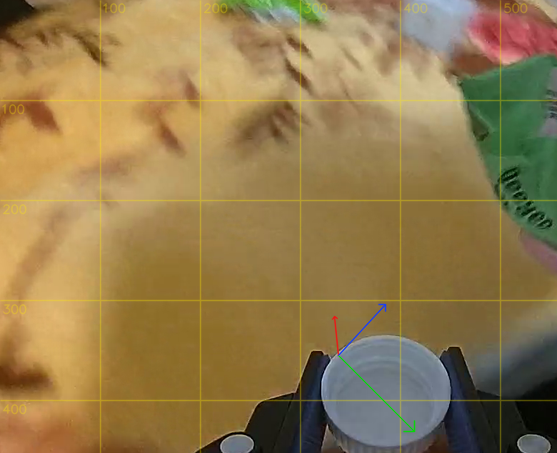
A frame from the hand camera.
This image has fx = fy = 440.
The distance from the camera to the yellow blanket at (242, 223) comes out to 244 millimeters.
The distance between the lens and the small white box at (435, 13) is 431 millimeters.
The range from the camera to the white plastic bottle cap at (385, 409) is 92 millimeters.
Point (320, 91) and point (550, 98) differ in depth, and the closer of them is point (550, 98).
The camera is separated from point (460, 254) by 228 millimeters.
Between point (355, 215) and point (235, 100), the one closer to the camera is point (355, 215).
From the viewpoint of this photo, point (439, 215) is 246 millimeters away.
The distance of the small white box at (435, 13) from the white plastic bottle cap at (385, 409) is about 465 millimeters.
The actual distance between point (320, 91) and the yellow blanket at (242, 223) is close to 195 millimeters.
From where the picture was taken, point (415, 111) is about 373 millimeters away.
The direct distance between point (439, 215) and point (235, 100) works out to 209 millimeters.
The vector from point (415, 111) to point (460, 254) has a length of 190 millimeters.
